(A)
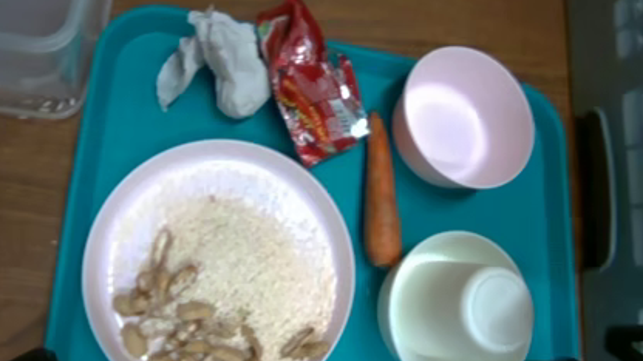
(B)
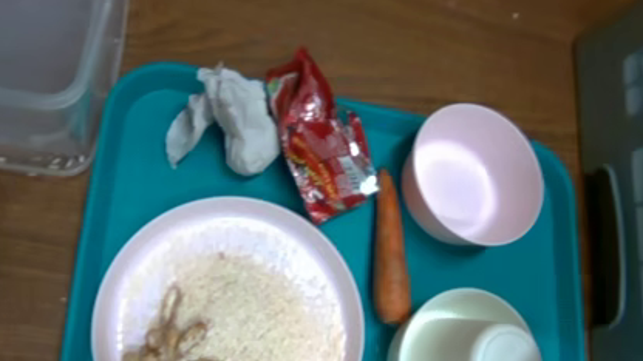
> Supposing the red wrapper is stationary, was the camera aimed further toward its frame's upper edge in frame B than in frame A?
yes
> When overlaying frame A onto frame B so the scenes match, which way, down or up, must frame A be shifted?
down
